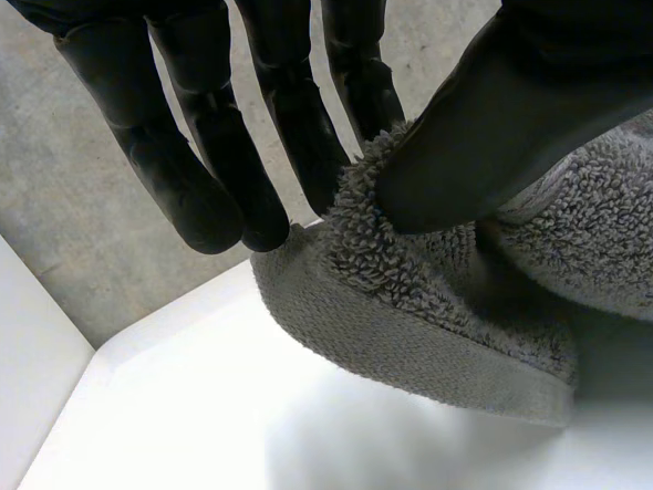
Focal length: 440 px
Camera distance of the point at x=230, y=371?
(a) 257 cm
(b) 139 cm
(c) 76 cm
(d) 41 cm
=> (d) 41 cm
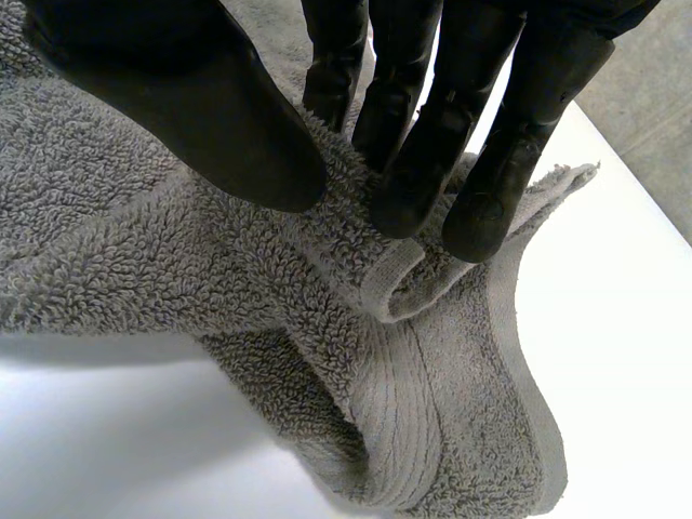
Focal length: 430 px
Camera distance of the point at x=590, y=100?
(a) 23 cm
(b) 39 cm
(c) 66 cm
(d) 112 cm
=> (c) 66 cm
